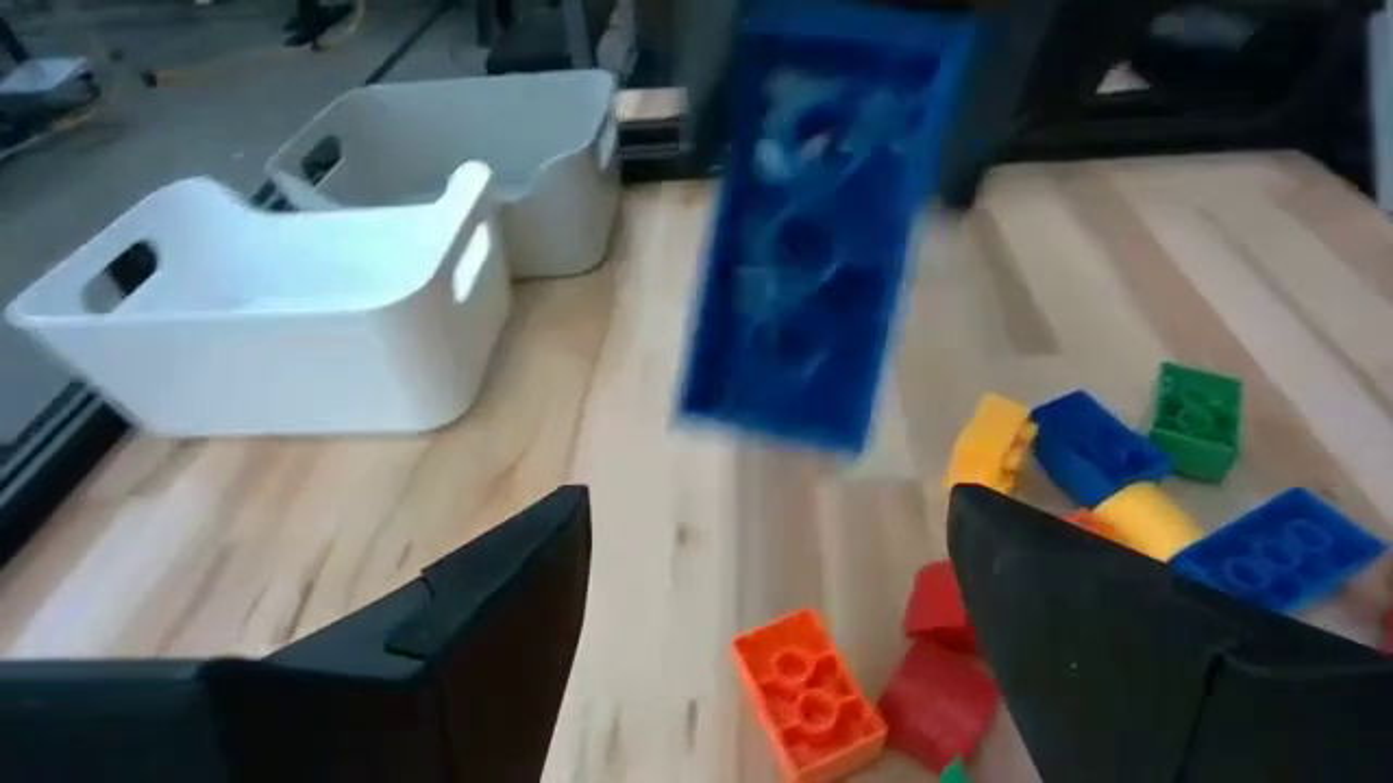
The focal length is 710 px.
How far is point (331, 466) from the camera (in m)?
0.339
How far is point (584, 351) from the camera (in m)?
0.390
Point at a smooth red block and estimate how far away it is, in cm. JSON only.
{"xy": [941, 697], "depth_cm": 21.8}
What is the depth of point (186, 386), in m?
0.325
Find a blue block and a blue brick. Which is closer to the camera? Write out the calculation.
Blue block: at (849, 68), depth ≈ 10.2 cm
Blue brick: at (1095, 457), depth ≈ 28.0 cm
Compare the depths: 10.2 < 28.0
Closer to the camera: blue block
